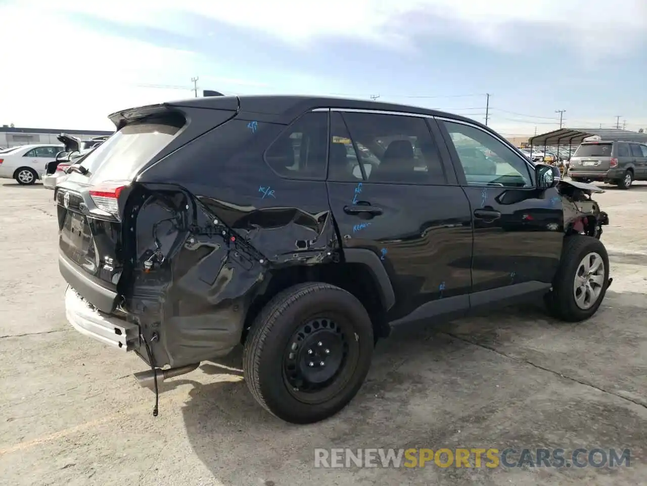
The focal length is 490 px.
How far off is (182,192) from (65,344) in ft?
7.82

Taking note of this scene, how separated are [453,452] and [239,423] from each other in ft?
4.03

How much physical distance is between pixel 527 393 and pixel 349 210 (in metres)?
1.72

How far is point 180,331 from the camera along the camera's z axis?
2533 millimetres

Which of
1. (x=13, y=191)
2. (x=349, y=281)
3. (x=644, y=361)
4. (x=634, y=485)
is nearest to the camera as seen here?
(x=634, y=485)

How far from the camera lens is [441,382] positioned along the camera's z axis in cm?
346

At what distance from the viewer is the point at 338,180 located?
299 cm

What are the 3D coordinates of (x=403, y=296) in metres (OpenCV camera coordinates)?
(0.53, 0.36, 3.28)

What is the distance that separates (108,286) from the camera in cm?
264

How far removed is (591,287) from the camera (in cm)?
470

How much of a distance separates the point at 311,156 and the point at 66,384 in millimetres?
2289

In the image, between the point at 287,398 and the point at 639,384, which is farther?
the point at 639,384

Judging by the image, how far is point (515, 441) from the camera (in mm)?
2754

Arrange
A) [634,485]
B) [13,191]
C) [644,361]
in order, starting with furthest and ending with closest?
1. [13,191]
2. [644,361]
3. [634,485]

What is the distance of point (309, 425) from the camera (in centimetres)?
293

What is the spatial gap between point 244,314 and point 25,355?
89.3 inches

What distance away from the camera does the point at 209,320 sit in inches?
102

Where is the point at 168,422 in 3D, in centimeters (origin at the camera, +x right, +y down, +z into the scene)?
(-93, 107, 296)

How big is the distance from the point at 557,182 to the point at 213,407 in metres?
3.39

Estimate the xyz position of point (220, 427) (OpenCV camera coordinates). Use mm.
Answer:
(-607, 1078, 2904)

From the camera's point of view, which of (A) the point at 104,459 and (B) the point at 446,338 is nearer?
(A) the point at 104,459

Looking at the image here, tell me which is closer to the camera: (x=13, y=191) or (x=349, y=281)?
(x=349, y=281)

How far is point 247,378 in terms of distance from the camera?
273 centimetres
